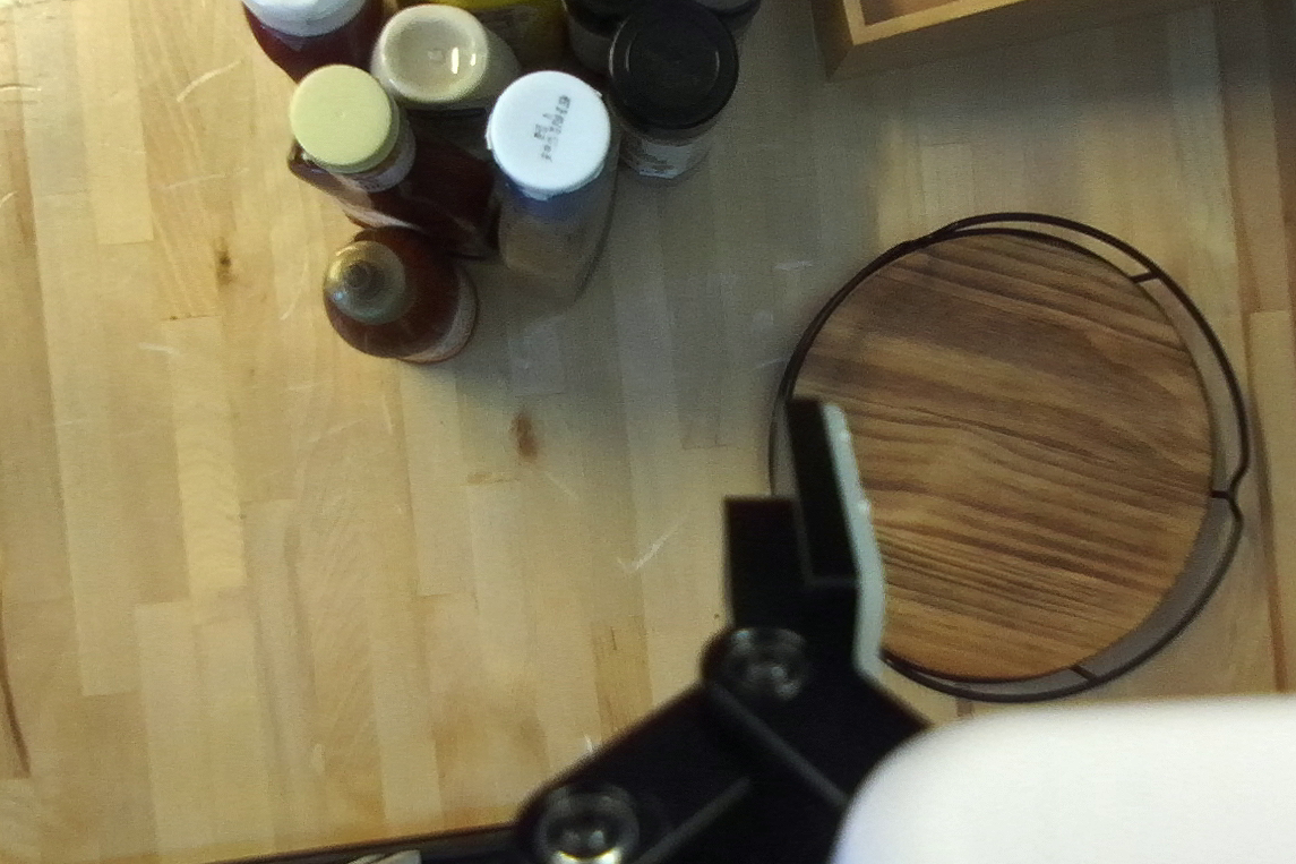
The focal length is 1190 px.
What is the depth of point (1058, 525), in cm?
61.0
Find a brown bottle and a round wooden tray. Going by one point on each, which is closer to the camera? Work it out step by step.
Brown bottle: pixel (402, 307), depth ≈ 46.6 cm
Round wooden tray: pixel (998, 358), depth ≈ 60.7 cm
Compare the depths: 46.6 < 60.7
Answer: brown bottle
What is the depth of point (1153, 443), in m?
0.615
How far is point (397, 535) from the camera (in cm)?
60.9
